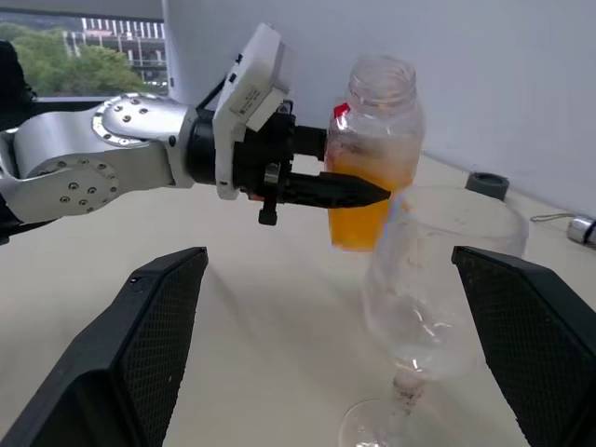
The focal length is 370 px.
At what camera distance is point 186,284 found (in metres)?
0.086

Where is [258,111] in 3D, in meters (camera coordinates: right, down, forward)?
(-0.023, -0.071, 0.226)

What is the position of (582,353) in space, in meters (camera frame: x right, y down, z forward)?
(0.048, 0.021, 0.061)

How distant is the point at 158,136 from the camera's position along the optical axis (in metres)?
0.255

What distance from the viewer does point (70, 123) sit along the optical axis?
0.833ft

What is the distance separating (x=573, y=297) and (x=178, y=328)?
7.9cm

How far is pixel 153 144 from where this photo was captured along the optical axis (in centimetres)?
25.5

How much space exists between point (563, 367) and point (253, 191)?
0.226 metres

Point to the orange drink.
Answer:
(358, 219)

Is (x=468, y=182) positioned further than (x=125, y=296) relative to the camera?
Yes

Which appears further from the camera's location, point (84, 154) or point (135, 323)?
point (84, 154)

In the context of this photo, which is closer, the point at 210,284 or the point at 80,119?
the point at 80,119

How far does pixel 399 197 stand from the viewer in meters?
0.180

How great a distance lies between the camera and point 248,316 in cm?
34.2

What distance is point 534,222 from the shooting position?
55.3 cm

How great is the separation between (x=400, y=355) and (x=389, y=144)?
0.137 metres

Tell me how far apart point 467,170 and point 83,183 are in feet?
2.328

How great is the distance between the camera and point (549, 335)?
0.066 meters
